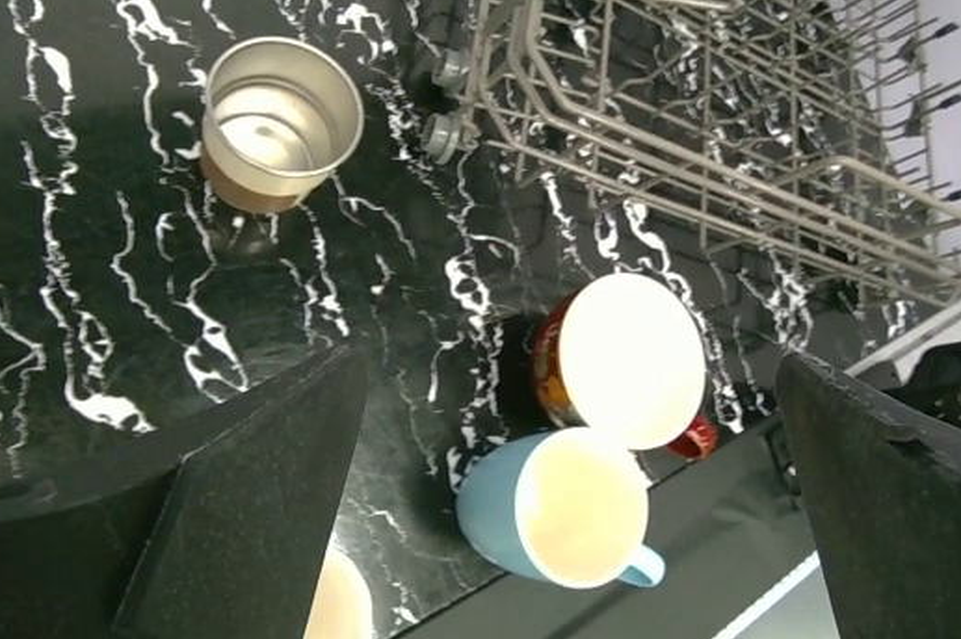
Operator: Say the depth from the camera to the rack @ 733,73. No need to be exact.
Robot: 70 cm
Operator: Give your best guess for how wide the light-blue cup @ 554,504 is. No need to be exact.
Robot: 8 cm
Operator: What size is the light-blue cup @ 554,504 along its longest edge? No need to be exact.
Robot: 12 cm
